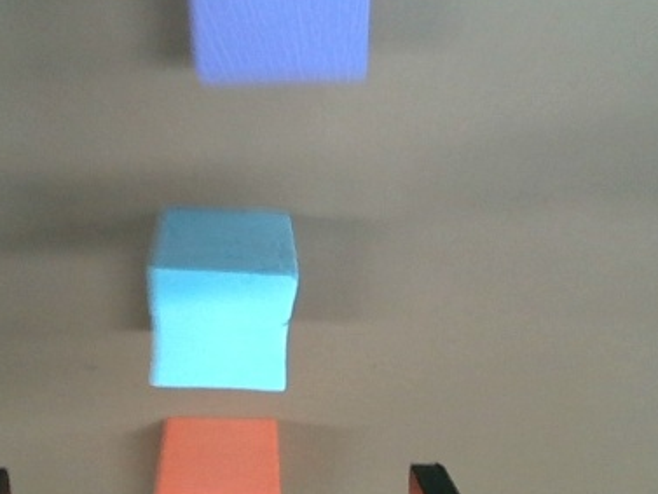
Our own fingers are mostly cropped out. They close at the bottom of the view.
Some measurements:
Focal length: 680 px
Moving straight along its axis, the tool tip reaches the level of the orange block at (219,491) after 17.6 centimeters.
